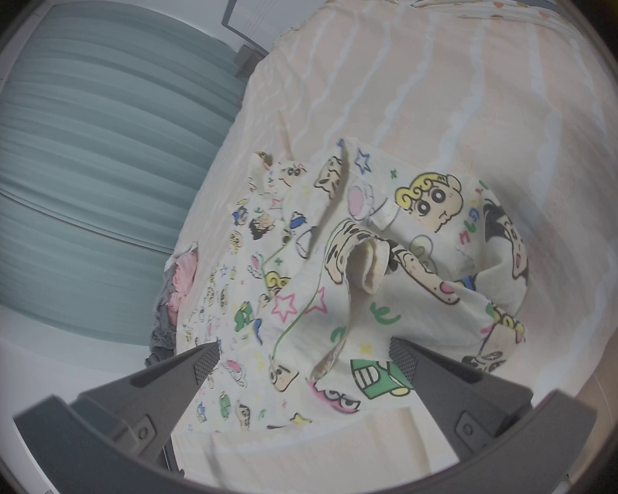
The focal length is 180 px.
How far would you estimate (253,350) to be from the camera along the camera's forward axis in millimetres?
196

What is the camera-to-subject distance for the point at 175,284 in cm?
52.4

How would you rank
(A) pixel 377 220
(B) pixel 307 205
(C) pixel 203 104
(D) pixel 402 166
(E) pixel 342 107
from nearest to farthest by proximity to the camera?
(D) pixel 402 166, (A) pixel 377 220, (B) pixel 307 205, (E) pixel 342 107, (C) pixel 203 104

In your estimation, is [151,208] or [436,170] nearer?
[436,170]

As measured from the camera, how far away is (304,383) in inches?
5.03

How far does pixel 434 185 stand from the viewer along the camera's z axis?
101 millimetres

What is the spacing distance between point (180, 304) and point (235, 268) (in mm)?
521

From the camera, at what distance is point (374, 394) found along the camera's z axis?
8.9 cm

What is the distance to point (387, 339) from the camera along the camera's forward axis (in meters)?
0.095

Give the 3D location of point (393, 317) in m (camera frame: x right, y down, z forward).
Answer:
(0.050, 0.041, 0.097)

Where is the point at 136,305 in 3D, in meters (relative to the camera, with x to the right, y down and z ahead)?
(-1.821, 0.607, 1.371)

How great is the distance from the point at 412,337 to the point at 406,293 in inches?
1.00

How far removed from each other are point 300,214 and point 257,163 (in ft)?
0.515

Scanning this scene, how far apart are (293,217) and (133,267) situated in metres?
1.932

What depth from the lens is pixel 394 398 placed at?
0.082m

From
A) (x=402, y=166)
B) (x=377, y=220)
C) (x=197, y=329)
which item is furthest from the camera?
(x=197, y=329)

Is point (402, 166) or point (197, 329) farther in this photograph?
point (197, 329)

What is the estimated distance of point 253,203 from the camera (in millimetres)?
289

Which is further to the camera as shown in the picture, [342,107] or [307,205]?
[342,107]

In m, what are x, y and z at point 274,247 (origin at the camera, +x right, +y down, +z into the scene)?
(-0.042, 0.000, 0.222)

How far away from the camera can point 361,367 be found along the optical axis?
0.101 meters

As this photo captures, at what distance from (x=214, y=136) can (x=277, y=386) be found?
1582mm

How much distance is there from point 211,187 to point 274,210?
0.687m
